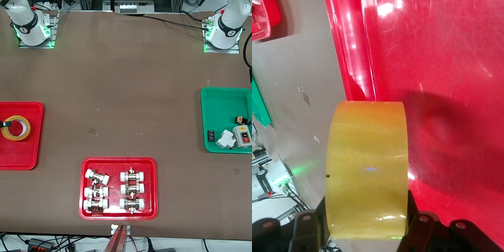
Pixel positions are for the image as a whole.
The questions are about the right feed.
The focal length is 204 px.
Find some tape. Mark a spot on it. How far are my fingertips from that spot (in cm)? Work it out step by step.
Where the fingertips would meet: at (371, 200), depth ≈ 16.4 cm
Tape: at (367, 173), depth ≈ 11.5 cm
Forward = object depth - fingertip depth = 11.5 - 16.4 = -4.9 cm
Right of the fingertips ≈ 0.1 cm
Down from the fingertips ≈ -3.3 cm
Distance = √(forward² + right² + down²) = √((-4.9)² + 0.1² + (-3.3)²) = 5.9 cm
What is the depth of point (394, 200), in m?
0.12
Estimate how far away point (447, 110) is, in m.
0.18
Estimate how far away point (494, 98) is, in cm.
14.6
